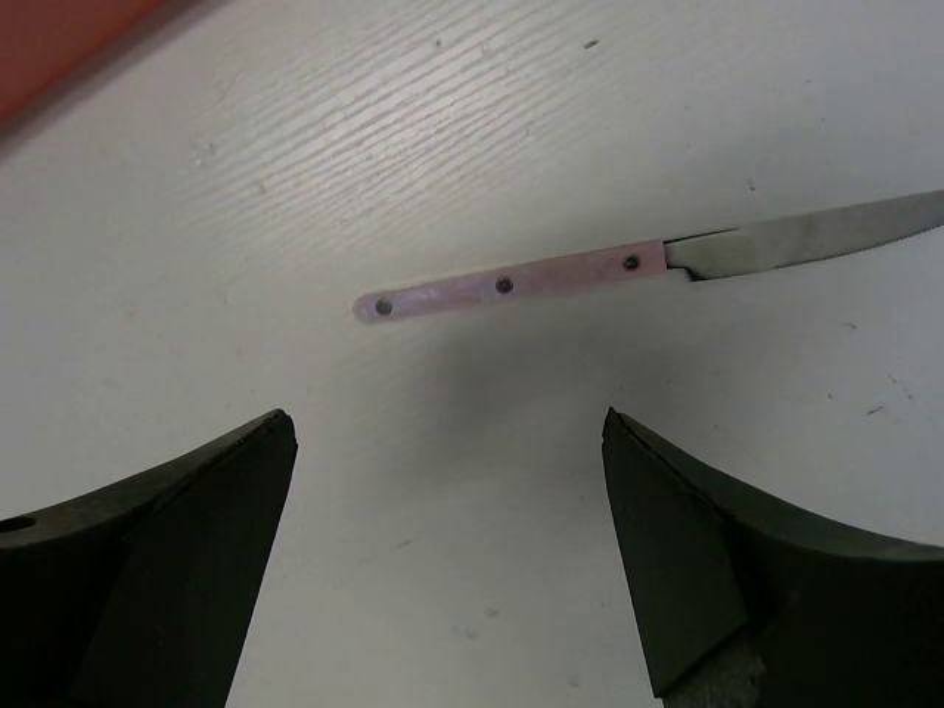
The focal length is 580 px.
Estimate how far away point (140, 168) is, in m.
0.214
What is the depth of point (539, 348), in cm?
22.4
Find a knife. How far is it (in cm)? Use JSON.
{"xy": [758, 247], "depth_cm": 20.6}
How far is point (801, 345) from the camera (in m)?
0.215
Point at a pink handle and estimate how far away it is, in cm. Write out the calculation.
Pixel: (630, 261)
Opposite edges: (354, 311), (665, 255)
Apparent span = √((665 − 354)² + (311 − 255)²) = 316 px
Real span ≈ 11.8 cm
Distance from the camera = focal length × real span / apparent span = 580 × 11.8 / 316 = 21.7 cm
